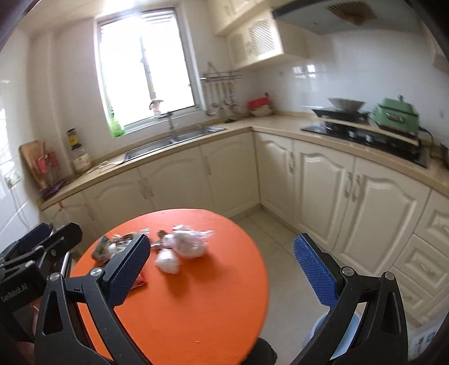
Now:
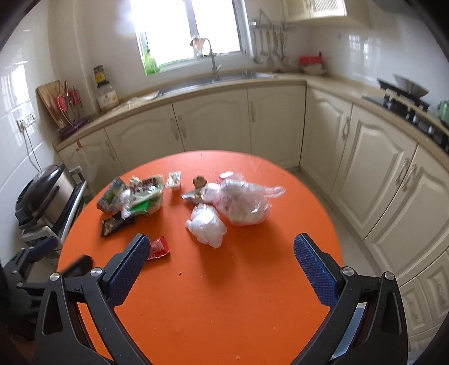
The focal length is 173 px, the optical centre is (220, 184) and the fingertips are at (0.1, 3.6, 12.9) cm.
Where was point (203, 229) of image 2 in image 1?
[165, 263]
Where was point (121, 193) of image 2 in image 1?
[108, 246]
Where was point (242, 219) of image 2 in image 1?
[189, 254]
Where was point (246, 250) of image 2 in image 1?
[195, 273]
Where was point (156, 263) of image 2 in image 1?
[138, 289]
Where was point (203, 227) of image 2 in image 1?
[164, 261]
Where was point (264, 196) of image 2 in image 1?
[200, 238]
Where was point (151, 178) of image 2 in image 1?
[129, 234]
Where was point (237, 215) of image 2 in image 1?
[186, 252]
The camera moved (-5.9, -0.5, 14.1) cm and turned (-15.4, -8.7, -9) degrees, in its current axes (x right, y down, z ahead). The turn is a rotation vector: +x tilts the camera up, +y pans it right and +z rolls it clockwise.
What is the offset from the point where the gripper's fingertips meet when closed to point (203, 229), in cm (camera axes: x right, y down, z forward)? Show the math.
Same point in image 1: (165, 263)
Lens distortion: too large to triangulate
Estimated depth ≈ 22.2 cm
Right of the camera ≈ -2.3 cm
Down from the camera ≈ 6.0 cm
Offset = (right, down, depth) - fingertips = (-2.3, 6.0, 22.2) - (0.1, 3.6, 12.9) = (-2.4, 2.4, 9.3) cm
If I closed now, would that point be between the fingertips? no
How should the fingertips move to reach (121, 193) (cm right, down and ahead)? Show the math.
Same point in image 1: (108, 246)
Lens distortion: too large to triangulate
Estimated depth ≈ 30.7 cm
Right of the camera ≈ -19.8 cm
Down from the camera ≈ 1.9 cm
Offset = (right, down, depth) - fingertips = (-19.8, 1.9, 30.7) - (0.1, 3.6, 12.9) = (-19.9, -1.7, 17.8) cm
If I closed now, would that point be between the fingertips? no
